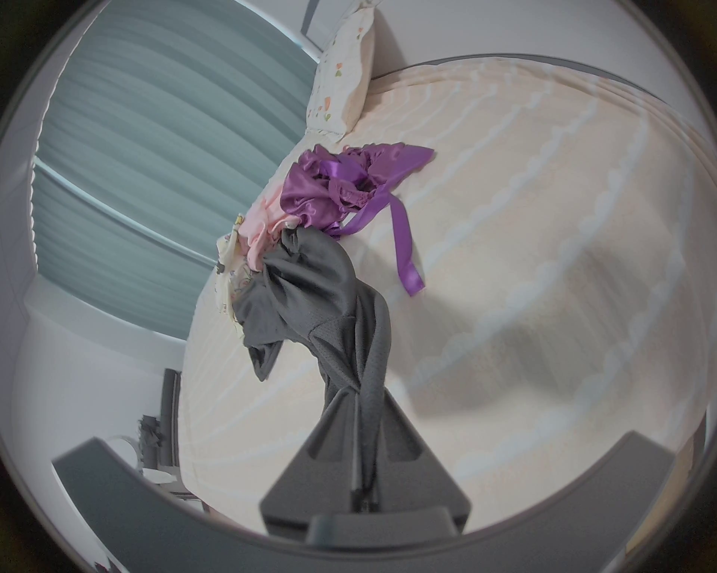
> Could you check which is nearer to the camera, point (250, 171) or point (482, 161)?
point (482, 161)
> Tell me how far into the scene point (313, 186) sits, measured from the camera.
242mm
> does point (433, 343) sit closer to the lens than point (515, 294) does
no
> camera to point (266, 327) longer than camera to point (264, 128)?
no
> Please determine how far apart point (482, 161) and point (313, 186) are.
211mm
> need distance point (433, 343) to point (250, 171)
1626mm
